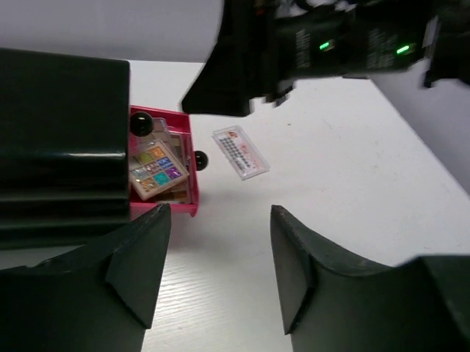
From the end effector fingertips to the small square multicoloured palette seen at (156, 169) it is 10 in.
